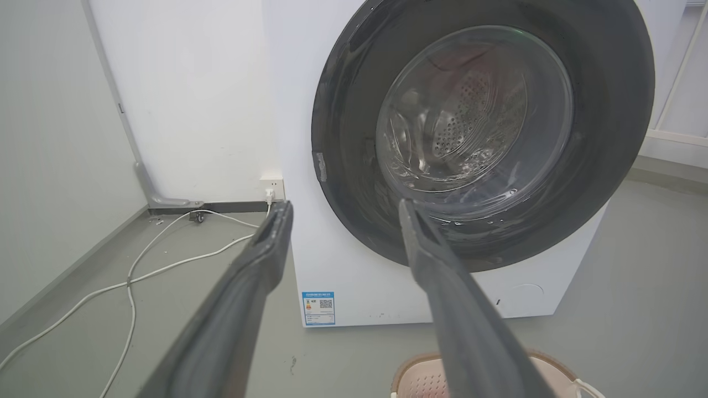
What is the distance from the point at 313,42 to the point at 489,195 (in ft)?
1.27

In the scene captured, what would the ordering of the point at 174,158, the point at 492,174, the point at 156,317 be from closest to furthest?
the point at 492,174, the point at 156,317, the point at 174,158

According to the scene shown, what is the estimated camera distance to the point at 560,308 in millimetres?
685

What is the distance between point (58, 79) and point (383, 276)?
1.06 metres

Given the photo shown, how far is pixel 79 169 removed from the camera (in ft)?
2.68

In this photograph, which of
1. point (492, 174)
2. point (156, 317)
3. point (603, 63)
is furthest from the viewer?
point (156, 317)

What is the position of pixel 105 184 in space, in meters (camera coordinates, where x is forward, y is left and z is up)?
(0.908, 0.849, 0.023)

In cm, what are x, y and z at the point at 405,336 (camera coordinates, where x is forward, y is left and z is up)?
(63.8, -12.7, -34.6)

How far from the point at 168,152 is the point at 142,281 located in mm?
484

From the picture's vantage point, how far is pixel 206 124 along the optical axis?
38.98 inches

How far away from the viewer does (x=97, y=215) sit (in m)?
0.88

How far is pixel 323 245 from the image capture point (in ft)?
1.69

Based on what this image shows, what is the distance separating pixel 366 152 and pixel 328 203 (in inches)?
4.55

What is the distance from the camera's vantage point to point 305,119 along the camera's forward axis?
1.323 feet

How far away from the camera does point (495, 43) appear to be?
0.38 meters

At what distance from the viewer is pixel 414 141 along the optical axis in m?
0.46

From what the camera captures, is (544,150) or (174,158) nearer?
(544,150)

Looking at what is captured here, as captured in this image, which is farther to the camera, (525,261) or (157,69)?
(157,69)

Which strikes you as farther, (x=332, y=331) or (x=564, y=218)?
(x=332, y=331)

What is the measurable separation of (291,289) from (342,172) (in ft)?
1.62

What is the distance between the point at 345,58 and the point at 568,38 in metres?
0.29

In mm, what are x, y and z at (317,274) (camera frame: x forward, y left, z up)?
(551, 69, -170)

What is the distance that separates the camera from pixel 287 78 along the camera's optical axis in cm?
37.8
